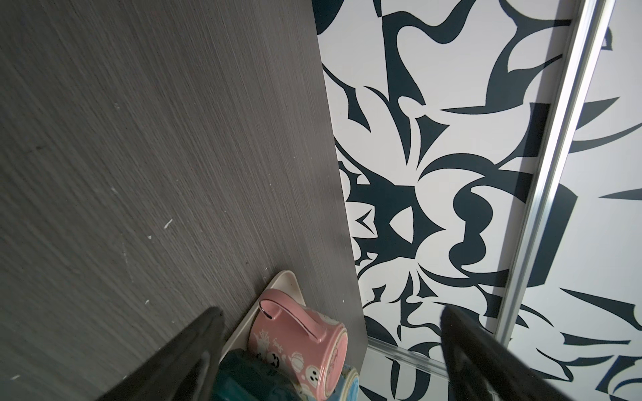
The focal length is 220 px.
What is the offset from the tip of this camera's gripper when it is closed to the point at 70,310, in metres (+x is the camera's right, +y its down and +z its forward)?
(-0.188, 0.030, 0.069)

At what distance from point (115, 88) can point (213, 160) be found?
97 millimetres

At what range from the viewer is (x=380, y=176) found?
1.861ft

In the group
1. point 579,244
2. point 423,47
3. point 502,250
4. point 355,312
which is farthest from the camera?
point 355,312

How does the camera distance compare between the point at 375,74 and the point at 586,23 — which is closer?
the point at 586,23

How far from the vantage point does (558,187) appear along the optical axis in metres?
0.419

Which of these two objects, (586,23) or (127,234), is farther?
(586,23)

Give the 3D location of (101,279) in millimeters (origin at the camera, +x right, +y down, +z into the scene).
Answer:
(-181, 65, 177)

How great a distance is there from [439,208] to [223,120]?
19.60 inches

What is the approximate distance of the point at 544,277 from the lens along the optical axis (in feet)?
1.694

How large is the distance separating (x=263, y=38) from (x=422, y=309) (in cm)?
82.1

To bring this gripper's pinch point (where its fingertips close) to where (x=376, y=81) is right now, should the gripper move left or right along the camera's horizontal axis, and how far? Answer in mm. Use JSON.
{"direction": "right", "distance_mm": 97}

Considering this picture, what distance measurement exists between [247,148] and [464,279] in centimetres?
64.4

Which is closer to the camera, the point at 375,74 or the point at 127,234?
the point at 127,234

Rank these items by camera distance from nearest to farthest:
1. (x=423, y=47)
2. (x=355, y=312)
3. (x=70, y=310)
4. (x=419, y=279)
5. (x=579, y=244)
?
(x=70, y=310) < (x=423, y=47) < (x=579, y=244) < (x=419, y=279) < (x=355, y=312)

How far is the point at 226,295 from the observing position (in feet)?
0.932

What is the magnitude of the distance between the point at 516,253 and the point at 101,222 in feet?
2.235

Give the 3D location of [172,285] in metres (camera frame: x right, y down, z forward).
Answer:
(-0.158, 0.088, 0.225)

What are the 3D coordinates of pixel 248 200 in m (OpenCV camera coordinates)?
(-0.110, 0.011, 0.306)

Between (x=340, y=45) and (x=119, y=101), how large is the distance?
15.53 inches

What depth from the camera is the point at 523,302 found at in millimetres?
571

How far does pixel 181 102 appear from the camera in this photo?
222 millimetres

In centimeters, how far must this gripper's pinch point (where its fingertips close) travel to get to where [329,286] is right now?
48.5

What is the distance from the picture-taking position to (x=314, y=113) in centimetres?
44.1

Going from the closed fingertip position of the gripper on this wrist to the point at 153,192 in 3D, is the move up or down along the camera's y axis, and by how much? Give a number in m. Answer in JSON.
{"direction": "up", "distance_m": 0.050}

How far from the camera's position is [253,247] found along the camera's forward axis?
320 millimetres

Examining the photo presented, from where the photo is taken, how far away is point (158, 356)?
6.7 centimetres
